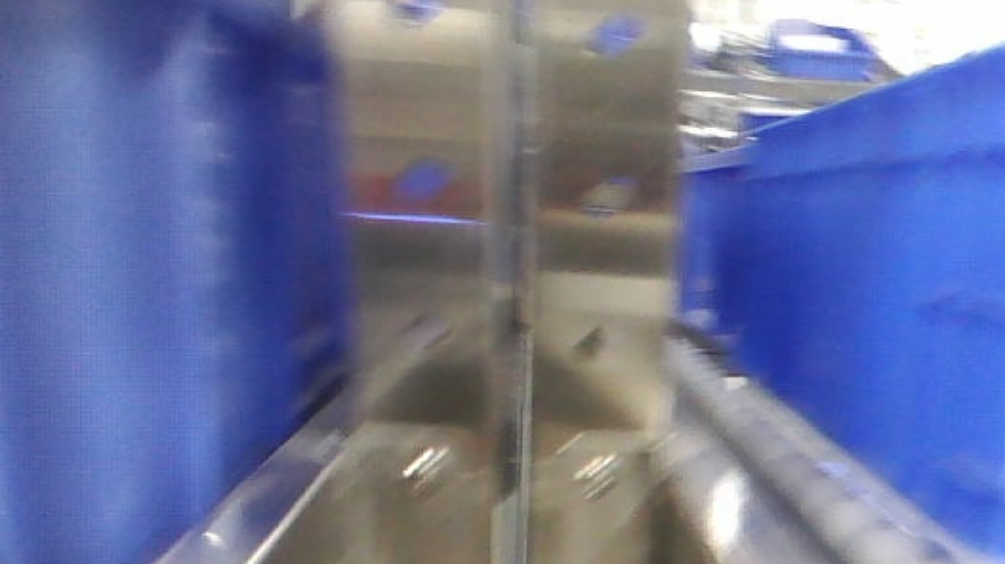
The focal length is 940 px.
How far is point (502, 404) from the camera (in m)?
0.315
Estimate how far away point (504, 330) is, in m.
0.306
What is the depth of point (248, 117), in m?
0.295
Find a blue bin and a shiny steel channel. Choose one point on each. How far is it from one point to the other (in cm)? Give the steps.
Blue bin: pixel (975, 309), depth ≈ 30.0 cm
Shiny steel channel: pixel (515, 458), depth ≈ 32.9 cm
Gap across the image ≈ 15.6 cm
Depth gap = 32.9 - 30.0 = 2.9 cm
Straight-line distance = √(gap across the image² + depth gap²) = √(15.6² + 2.9²) = 15.9 cm
